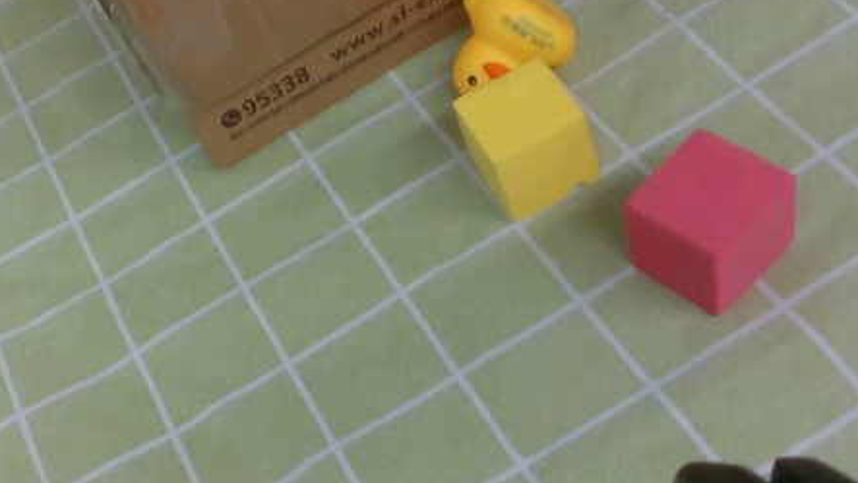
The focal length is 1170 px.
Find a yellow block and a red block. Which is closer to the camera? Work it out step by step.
Yellow block: at (525, 128), depth ≈ 41.6 cm
Red block: at (711, 218), depth ≈ 37.3 cm
Depths: 37.3 < 41.6
Closer: red block
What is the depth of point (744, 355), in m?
0.385
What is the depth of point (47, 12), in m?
0.601
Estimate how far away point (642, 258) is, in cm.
40.4
